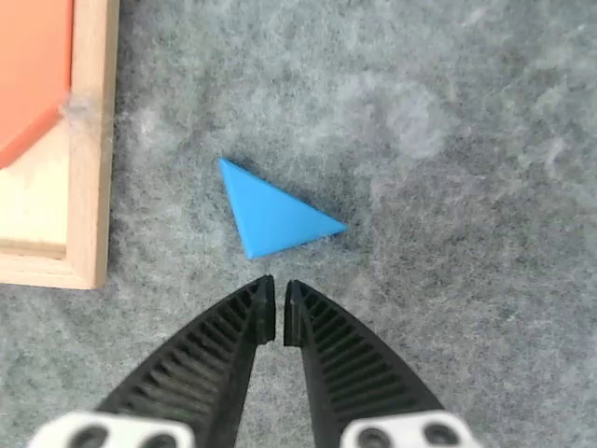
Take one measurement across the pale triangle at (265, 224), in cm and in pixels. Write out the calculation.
Real size ≈ 2.4 cm
Edge pixels: (247, 257), (283, 192)
Size in pixels = √((283 − 247)² + (257 − 192)²) = 74 px
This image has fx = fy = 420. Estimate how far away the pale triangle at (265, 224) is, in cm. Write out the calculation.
Depth = focal length × real size ÷ size in pixels = 420 × 2.4 ÷ 74 = 13.6 cm
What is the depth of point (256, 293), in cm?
11.9
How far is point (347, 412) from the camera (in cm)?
8.2
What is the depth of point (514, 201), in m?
0.148
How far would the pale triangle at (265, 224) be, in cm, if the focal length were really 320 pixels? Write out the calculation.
Depth = focal length × real size ÷ size in pixels = 320 × 2.4 ÷ 74 = 10.4 cm
